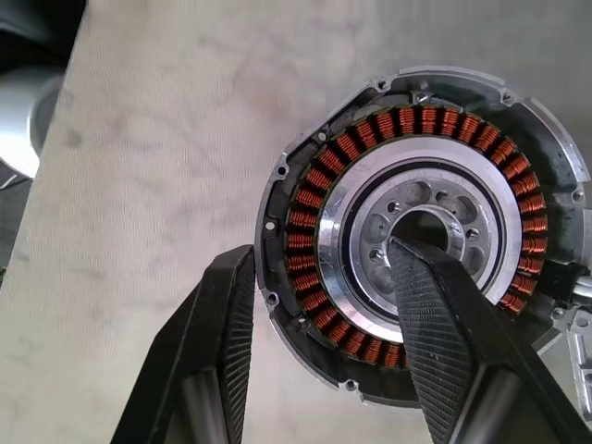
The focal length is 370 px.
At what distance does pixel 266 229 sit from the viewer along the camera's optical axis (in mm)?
113

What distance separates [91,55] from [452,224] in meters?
0.14

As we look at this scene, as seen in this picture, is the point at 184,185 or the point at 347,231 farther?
the point at 184,185

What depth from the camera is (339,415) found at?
13.1cm

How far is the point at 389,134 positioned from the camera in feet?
0.35

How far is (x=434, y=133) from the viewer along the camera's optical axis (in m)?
0.11

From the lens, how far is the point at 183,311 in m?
0.07

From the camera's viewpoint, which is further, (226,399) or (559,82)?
(559,82)

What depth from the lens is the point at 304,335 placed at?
0.11 metres

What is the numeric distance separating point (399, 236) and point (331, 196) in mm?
25

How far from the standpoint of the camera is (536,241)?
110 mm

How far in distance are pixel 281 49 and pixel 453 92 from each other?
0.06m

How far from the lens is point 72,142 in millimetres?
140

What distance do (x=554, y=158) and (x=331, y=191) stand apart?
2.64 inches

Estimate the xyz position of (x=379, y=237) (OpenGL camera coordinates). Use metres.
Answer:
(0.027, -0.005, -0.111)

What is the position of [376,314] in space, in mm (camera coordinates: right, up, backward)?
(26, -28, -110)

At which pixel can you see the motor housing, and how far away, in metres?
(420, 231), 0.115 metres
